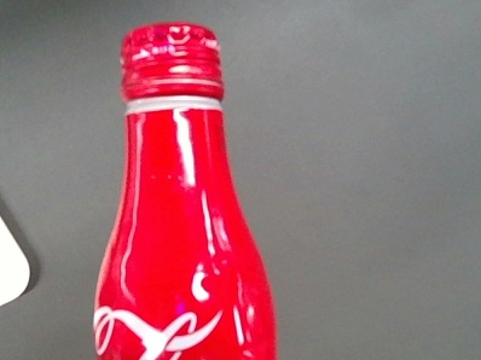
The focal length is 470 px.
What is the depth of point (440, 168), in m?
0.52
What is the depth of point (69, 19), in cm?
43.9
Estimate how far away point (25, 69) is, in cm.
44.5
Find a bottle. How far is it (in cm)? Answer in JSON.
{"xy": [184, 312], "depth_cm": 10.9}
